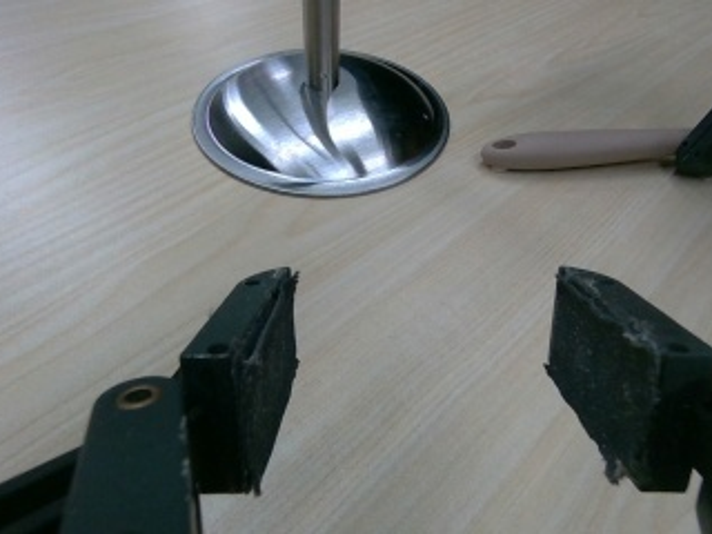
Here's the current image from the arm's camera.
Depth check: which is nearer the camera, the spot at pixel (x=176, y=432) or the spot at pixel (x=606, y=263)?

the spot at pixel (x=176, y=432)

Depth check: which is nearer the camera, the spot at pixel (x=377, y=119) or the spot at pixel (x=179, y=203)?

the spot at pixel (x=179, y=203)

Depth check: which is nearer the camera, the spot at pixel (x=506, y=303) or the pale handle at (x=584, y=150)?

the spot at pixel (x=506, y=303)

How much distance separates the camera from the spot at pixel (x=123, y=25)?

34.2 cm

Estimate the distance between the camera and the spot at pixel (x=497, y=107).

29.9 cm

